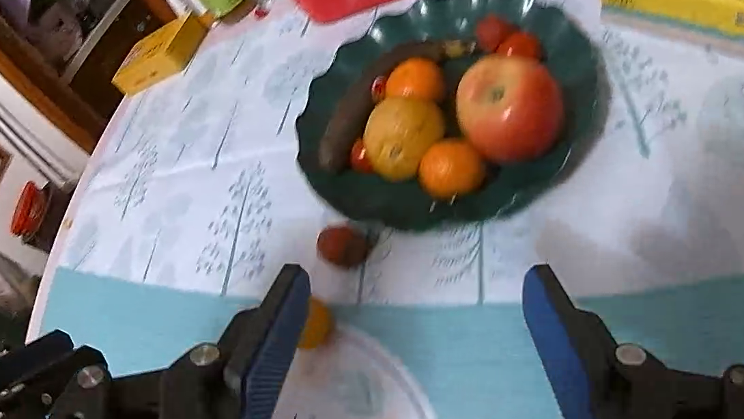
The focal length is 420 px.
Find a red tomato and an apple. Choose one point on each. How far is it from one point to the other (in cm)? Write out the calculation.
Red tomato: pixel (518, 44), depth ~ 30.1 cm
Apple: pixel (507, 97), depth ~ 23.9 cm
Difference across the image ~ 5.6 cm
Depth difference = 30.1 - 23.9 = 6.2 cm
Distance = sqrt(difference across the image**2 + depth difference**2) = sqrt(5.6**2 + 6.2**2) = 8.4 cm
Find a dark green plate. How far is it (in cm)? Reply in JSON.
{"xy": [359, 196], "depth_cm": 29.5}
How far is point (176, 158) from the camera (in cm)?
44.3
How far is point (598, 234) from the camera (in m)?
0.232
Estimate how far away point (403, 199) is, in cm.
28.5
